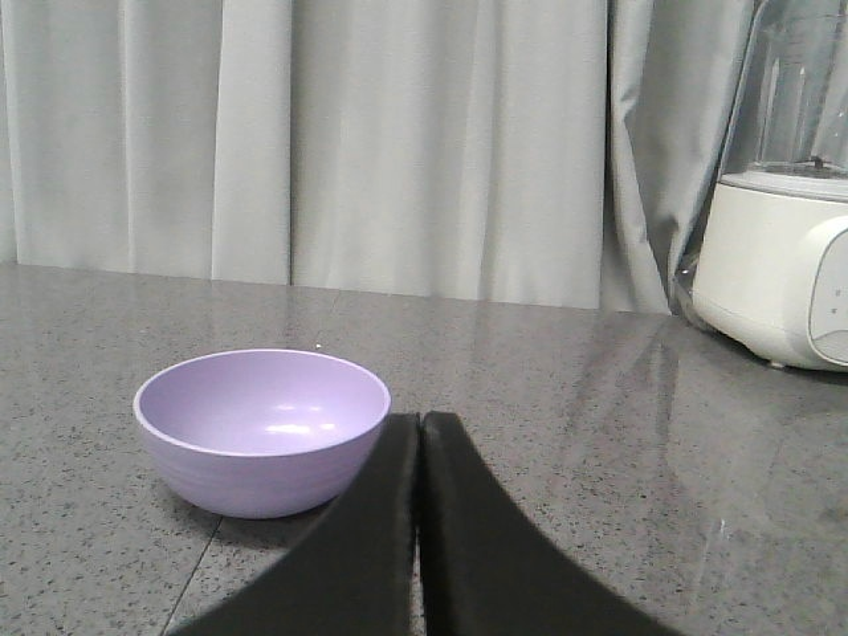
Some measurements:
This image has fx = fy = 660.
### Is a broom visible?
no

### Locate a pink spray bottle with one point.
no pink spray bottle in this image

